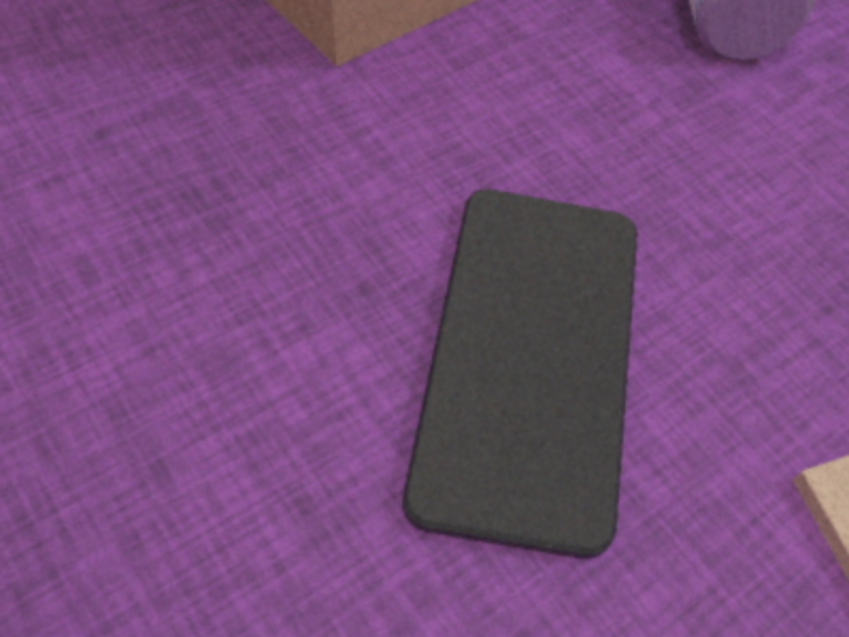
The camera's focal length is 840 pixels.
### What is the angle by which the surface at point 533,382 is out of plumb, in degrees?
90

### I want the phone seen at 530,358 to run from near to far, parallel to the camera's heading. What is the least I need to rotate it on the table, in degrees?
8

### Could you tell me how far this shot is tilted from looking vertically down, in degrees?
34

